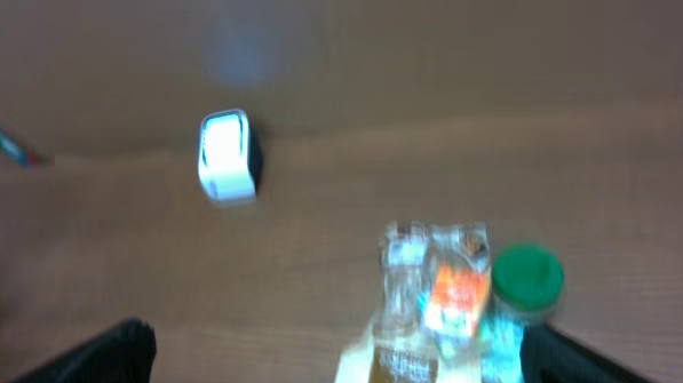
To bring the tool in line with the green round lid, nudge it right.
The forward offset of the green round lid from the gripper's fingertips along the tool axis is 0.24 metres.
